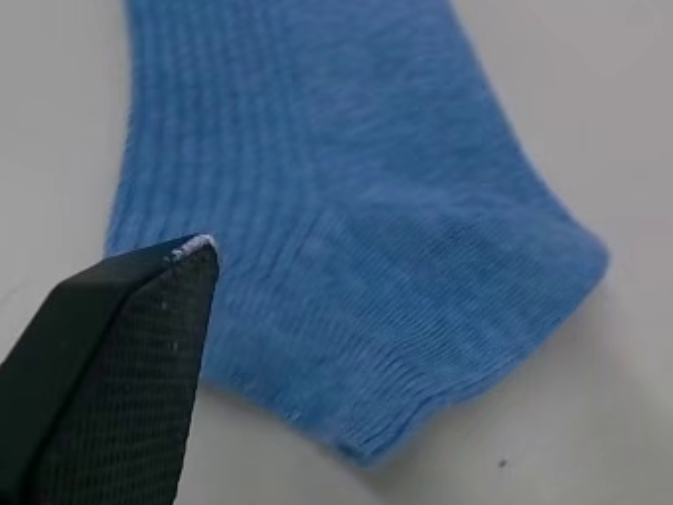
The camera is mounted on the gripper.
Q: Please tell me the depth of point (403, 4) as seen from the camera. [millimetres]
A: Approximately 184 mm.
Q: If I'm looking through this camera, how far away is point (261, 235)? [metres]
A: Approximately 0.158 m.
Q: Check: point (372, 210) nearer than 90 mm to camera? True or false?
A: False.
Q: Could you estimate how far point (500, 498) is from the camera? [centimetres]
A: Approximately 15.3 cm.
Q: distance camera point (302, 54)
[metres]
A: Approximately 0.175 m.
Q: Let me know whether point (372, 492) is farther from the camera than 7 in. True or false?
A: False.
